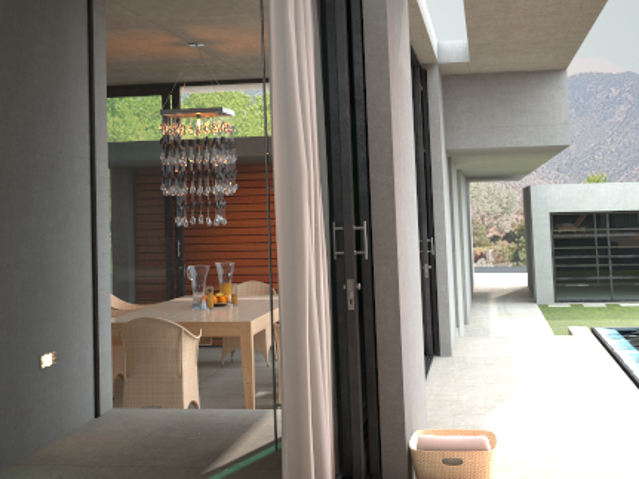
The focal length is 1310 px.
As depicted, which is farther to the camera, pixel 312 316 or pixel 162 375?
pixel 162 375

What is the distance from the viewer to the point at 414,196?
342 inches

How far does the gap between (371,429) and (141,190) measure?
32.1 feet

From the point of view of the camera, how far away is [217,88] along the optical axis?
17.0m

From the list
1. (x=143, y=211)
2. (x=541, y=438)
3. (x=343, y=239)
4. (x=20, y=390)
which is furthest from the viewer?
(x=143, y=211)

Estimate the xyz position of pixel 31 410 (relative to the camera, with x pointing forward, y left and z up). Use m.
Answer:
(7.62, 1.66, -0.98)

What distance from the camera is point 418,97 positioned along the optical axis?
1483cm

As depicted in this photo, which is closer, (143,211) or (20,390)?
(20,390)

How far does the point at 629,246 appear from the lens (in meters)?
31.8

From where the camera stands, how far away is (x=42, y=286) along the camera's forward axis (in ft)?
25.6

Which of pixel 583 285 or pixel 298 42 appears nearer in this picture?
pixel 298 42

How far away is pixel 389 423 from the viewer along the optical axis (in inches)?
270

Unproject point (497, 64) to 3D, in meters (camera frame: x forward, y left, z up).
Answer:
(15.34, -2.06, 2.03)

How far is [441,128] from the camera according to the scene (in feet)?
49.5

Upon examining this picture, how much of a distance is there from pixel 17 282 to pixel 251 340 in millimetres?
3492

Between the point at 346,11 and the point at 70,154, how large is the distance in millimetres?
2361

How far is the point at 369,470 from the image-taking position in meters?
6.88

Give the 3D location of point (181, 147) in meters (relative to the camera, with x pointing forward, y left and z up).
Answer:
(12.47, 1.31, 0.87)

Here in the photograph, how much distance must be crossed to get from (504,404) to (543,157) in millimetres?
9779

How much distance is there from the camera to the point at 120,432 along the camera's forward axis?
8277 millimetres

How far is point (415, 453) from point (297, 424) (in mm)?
971

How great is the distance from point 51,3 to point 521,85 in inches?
364

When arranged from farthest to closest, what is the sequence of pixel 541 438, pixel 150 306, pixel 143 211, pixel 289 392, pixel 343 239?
pixel 143 211 > pixel 150 306 > pixel 541 438 > pixel 343 239 > pixel 289 392
